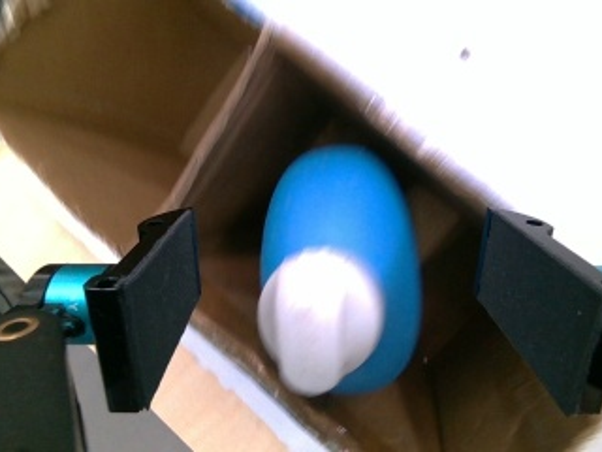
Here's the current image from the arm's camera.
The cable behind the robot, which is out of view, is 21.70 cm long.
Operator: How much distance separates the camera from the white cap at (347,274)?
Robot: Seen from the camera, the white cap at (347,274) lies at a depth of 10.1cm.
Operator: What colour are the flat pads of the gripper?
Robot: Black.
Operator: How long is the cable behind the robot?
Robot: 21.70 cm.
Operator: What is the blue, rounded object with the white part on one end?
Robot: It looks like a plastic bottle with a cap.
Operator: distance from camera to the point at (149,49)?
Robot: The camera sees the point at (149,49) at a depth of 23.2cm.
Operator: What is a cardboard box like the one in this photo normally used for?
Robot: It is normally used for storing or shipping things.
